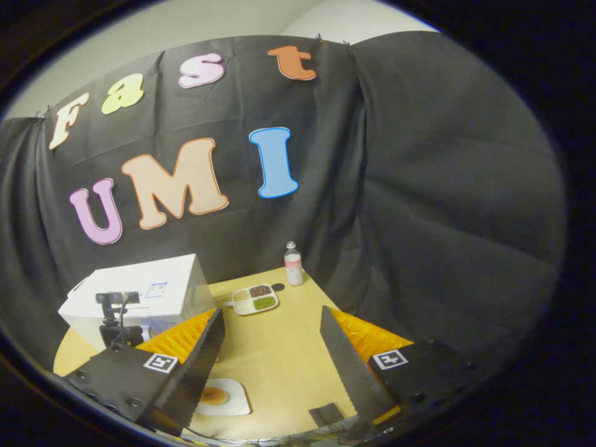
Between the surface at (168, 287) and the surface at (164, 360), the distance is 40 cm.
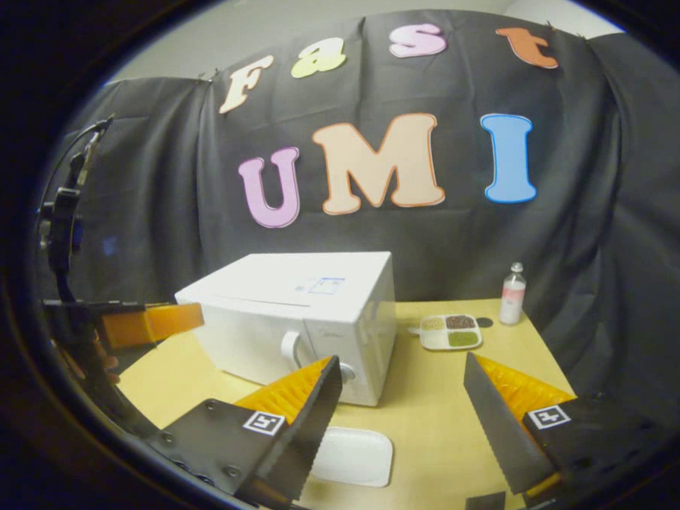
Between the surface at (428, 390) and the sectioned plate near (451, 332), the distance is 21 cm.
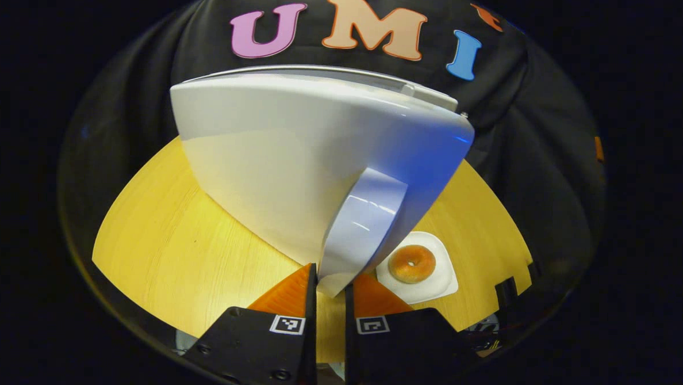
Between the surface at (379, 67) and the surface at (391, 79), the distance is 46 cm.
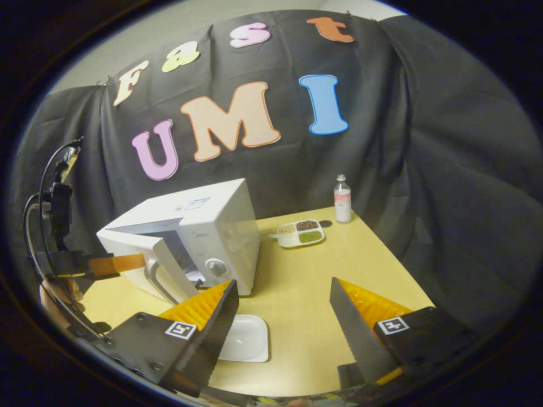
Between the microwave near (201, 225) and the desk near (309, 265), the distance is 32 cm.
